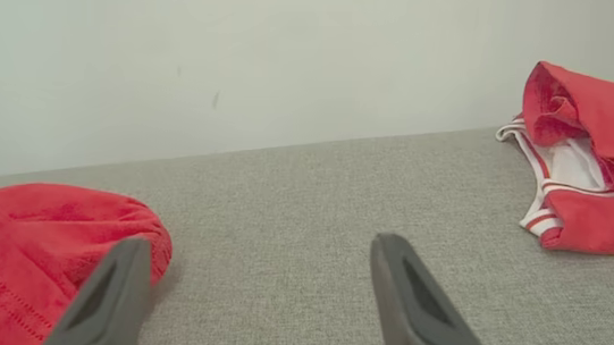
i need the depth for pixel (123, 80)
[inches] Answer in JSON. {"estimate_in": 23.5}
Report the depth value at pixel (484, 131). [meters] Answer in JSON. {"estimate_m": 0.448}
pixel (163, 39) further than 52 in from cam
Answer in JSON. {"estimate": false}
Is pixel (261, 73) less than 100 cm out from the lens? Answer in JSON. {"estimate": true}
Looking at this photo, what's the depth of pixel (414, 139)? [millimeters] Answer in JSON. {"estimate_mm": 443}
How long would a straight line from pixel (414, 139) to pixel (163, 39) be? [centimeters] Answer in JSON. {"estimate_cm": 29.0}
